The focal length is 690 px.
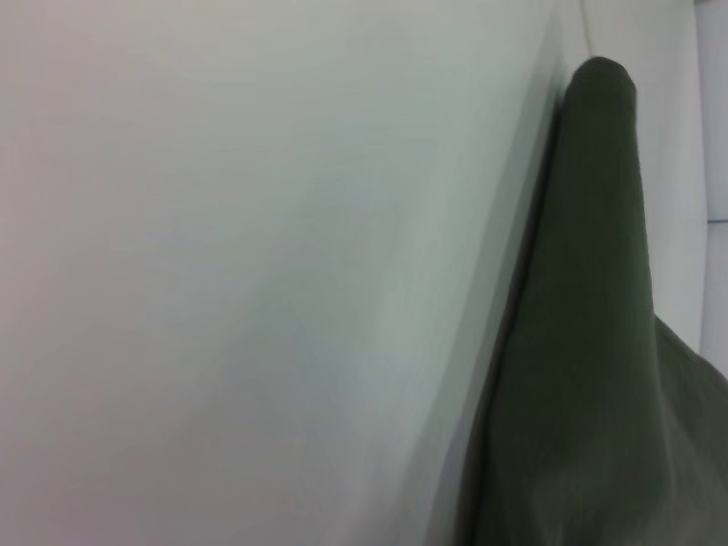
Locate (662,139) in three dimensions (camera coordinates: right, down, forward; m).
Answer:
(0.266, -0.121, 0.609)

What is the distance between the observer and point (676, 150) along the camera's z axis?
27.55 inches

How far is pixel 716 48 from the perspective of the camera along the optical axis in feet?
2.995

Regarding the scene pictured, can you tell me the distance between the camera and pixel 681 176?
74.6 cm

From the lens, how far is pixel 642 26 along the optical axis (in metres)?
0.501

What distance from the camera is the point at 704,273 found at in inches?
42.25

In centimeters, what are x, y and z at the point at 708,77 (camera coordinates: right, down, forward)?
(47.6, -27.1, 94.6)

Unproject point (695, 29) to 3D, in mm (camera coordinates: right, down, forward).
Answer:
(429, -315, 885)

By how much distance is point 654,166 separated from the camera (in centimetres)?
56.5

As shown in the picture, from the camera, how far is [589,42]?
0.370m

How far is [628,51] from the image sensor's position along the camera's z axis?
456 millimetres

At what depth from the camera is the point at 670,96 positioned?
2.157ft

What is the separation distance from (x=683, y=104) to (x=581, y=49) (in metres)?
0.463
